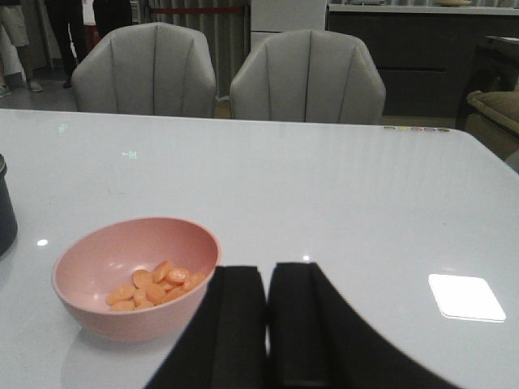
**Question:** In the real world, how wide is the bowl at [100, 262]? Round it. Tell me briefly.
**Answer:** My estimate is 5 inches.

